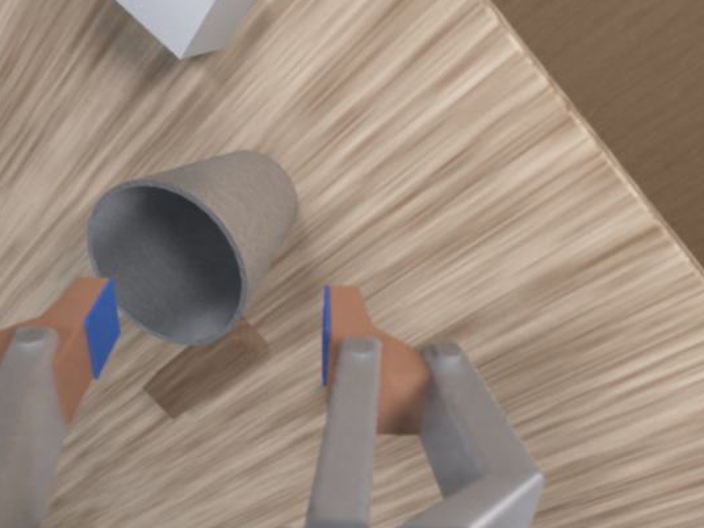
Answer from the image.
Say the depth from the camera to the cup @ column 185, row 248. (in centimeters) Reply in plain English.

33.7 cm, roughly.

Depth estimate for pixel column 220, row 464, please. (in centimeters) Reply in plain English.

The depth is 47.3 cm.

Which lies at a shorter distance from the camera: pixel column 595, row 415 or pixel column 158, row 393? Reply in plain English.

Pixel column 595, row 415 is closer.

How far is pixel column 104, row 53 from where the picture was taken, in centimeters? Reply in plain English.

Its depth is about 34.0 cm.

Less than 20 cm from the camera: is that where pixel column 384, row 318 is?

No.

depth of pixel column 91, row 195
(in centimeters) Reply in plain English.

Estimated at 39.1 cm.

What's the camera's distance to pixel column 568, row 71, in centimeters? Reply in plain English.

Around 114.0 cm.

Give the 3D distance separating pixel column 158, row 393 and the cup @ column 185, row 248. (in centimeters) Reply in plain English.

roughly 14.3 cm

